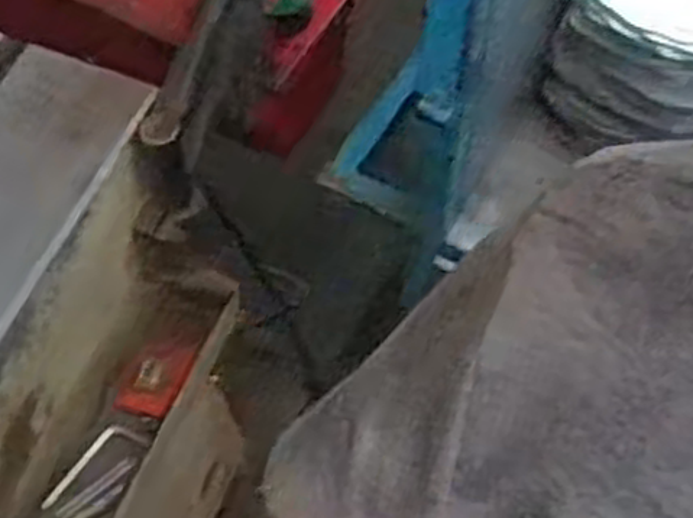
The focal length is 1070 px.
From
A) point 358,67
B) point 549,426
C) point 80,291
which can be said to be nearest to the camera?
point 549,426

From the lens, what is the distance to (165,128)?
2.456 ft

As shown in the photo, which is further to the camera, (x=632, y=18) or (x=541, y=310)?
(x=632, y=18)

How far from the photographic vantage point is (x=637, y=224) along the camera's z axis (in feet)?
0.810

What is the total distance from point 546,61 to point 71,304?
0.491 m

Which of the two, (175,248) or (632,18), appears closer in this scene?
(175,248)

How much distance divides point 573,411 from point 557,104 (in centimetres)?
79.9

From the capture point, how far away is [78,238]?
72.9 centimetres

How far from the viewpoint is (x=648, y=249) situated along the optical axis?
0.796ft

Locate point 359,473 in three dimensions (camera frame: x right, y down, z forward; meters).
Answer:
(0.004, 0.068, 0.340)

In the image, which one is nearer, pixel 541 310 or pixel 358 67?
pixel 541 310

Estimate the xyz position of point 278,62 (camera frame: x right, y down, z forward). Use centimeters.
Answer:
(-7.4, -21.2, 116.3)

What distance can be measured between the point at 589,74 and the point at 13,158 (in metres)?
0.519

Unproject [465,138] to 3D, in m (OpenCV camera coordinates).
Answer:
(0.112, -0.114, 1.017)

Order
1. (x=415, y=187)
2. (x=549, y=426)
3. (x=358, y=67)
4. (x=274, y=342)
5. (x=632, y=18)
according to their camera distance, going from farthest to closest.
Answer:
(x=274, y=342), (x=358, y=67), (x=415, y=187), (x=632, y=18), (x=549, y=426)

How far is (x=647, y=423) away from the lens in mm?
234

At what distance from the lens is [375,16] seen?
1.133 meters

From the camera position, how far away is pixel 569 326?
0.817 feet

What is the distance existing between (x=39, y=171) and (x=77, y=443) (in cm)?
23.2

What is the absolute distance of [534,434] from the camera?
25.2cm

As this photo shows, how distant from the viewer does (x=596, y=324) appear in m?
0.245

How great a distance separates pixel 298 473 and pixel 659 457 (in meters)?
0.172

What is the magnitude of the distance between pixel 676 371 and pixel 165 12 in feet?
3.554
